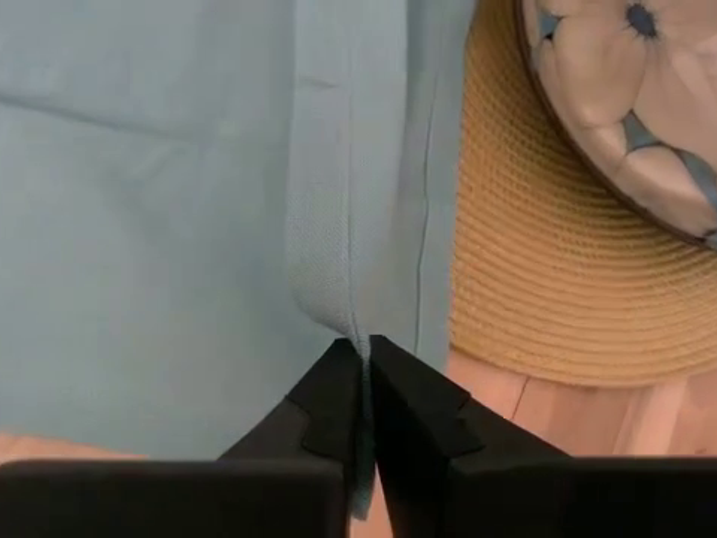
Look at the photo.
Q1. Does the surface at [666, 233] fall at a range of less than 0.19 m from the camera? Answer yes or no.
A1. No

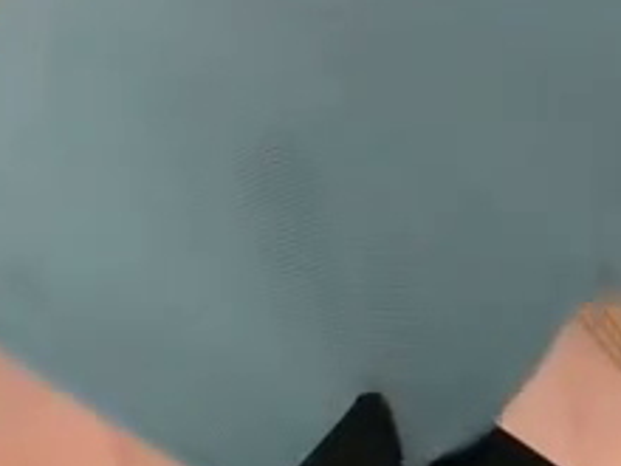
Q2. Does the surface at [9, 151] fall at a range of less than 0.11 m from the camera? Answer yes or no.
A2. No

